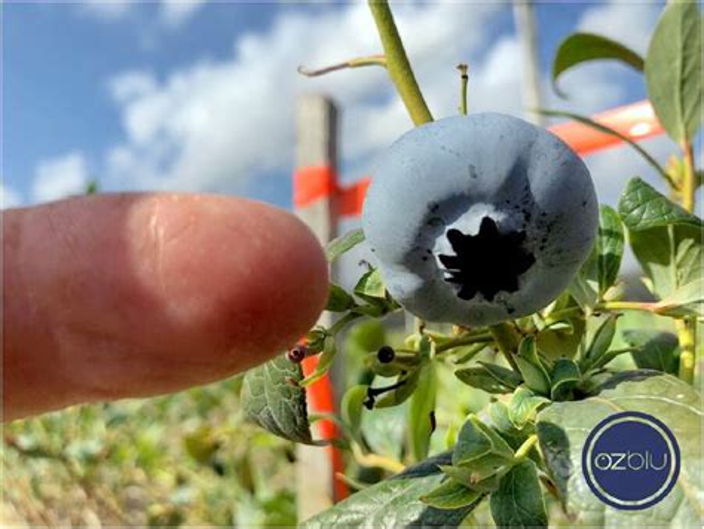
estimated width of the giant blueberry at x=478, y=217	0.9 in
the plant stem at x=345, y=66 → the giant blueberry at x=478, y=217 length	1.4 in
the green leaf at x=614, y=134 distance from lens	7.7 in
